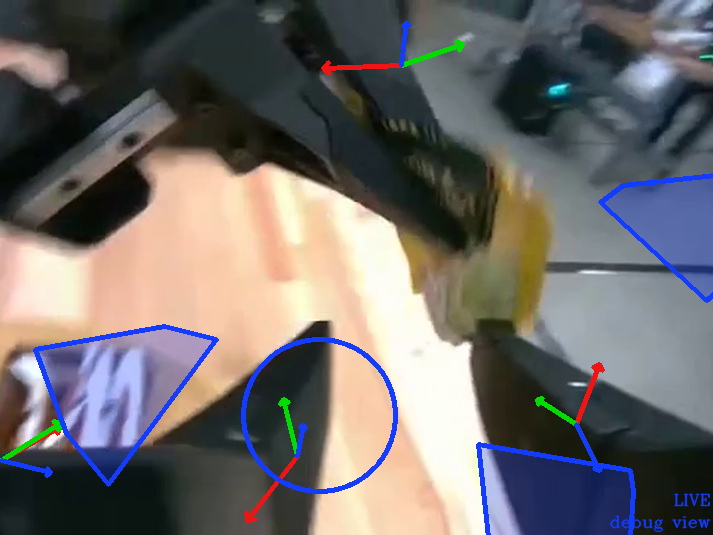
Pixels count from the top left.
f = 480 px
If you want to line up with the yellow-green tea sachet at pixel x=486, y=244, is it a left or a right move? right
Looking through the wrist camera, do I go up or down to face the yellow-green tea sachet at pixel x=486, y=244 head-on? up
